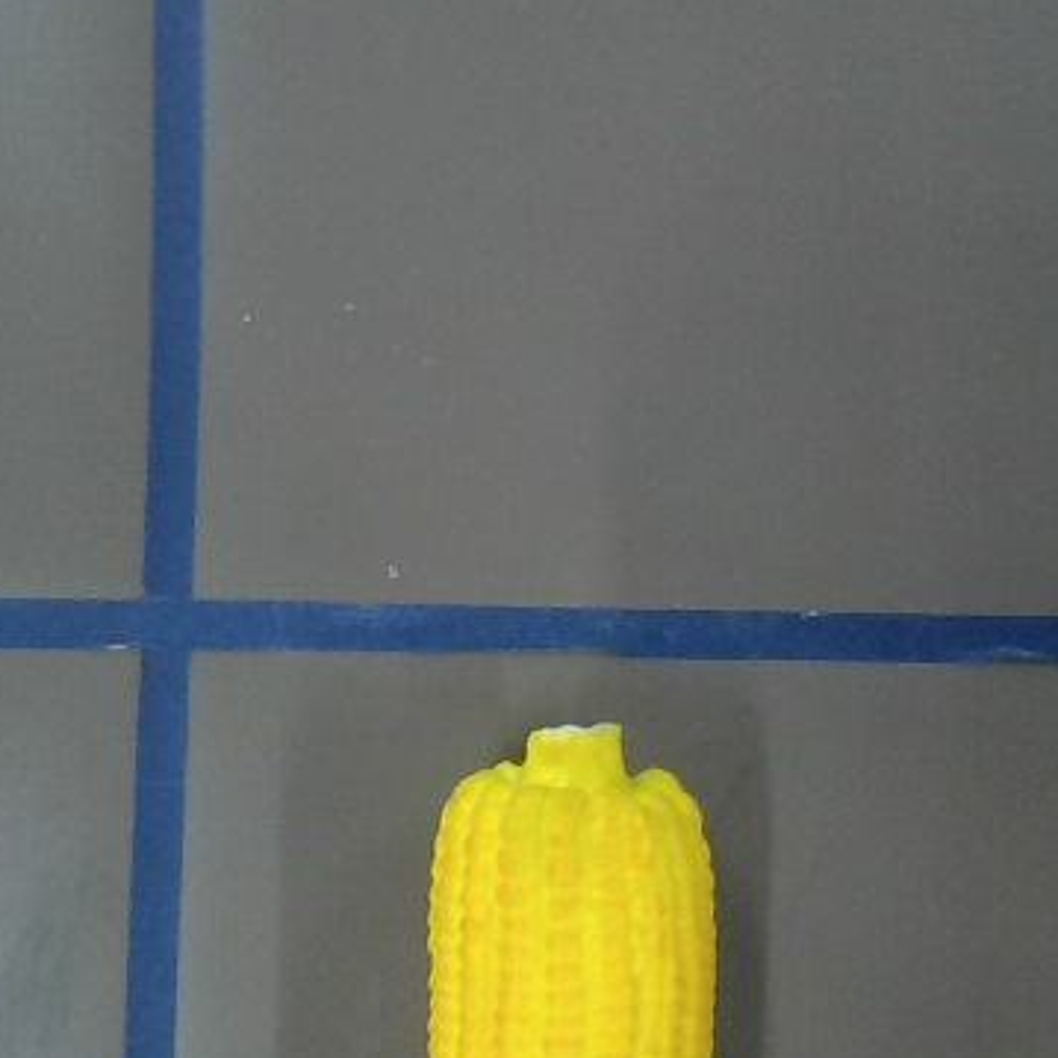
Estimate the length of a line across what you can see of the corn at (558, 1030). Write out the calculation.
True span ≈ 4.8 cm
Edges: (430, 1027), (710, 1034)
Span in the image = √((710 − 430)² + (1034 − 1027)²) = 280 px
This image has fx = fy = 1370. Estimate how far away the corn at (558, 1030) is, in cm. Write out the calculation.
Distance = focal length × true span ÷ span in the image = 1370 × 4.8 ÷ 280 = 23.5 cm
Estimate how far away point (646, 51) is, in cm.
27.4
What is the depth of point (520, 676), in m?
0.272
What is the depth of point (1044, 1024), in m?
0.274
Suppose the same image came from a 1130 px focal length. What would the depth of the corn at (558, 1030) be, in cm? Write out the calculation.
Distance = focal length × true span ÷ span in the image = 1130 × 4.8 ÷ 280 = 19.4 cm
